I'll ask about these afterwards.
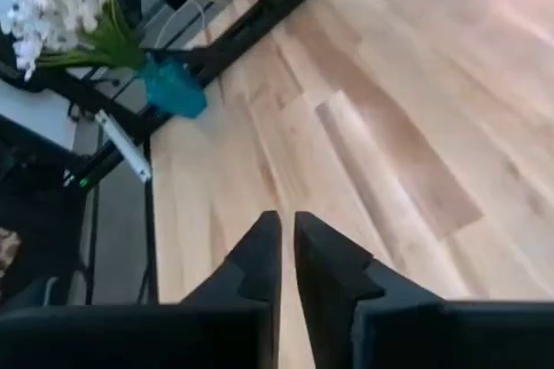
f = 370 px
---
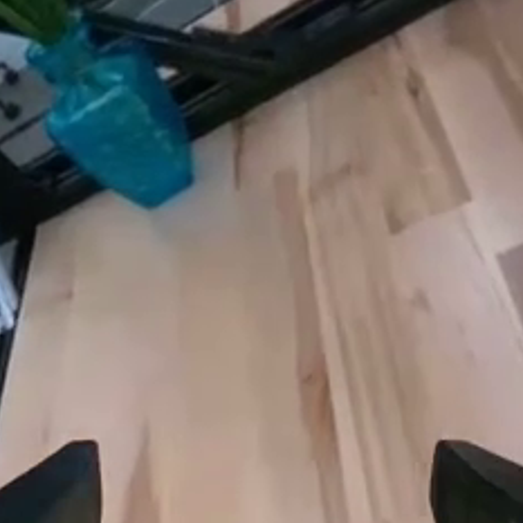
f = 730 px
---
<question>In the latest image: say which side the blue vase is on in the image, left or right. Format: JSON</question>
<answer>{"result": "left"}</answer>
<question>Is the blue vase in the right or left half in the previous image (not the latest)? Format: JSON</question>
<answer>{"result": "left"}</answer>
